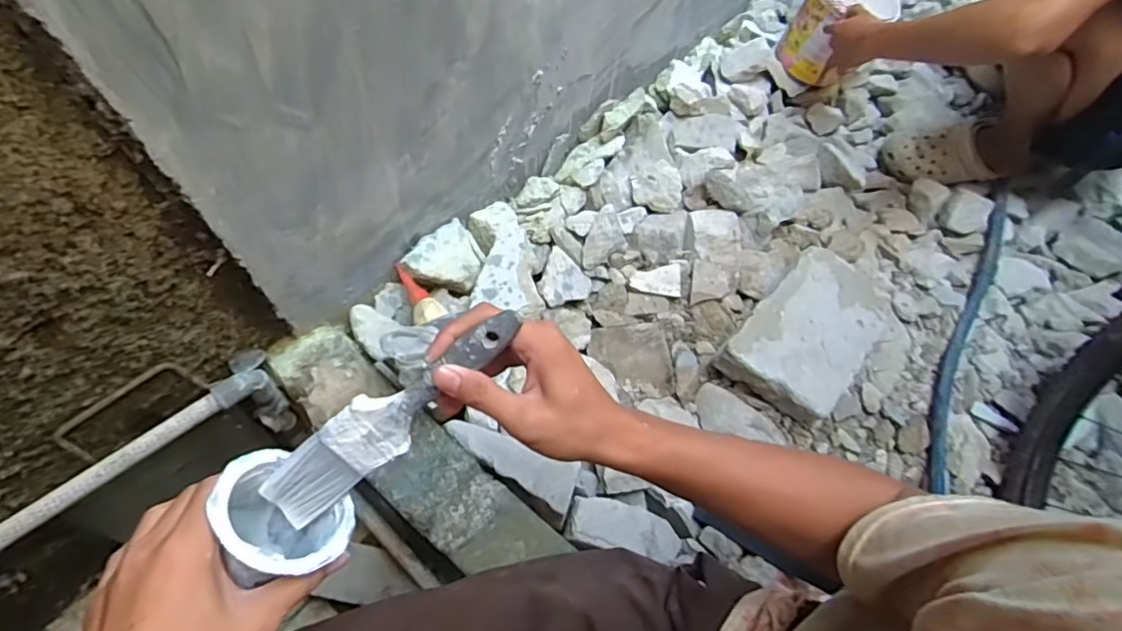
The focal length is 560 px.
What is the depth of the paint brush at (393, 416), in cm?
39.8
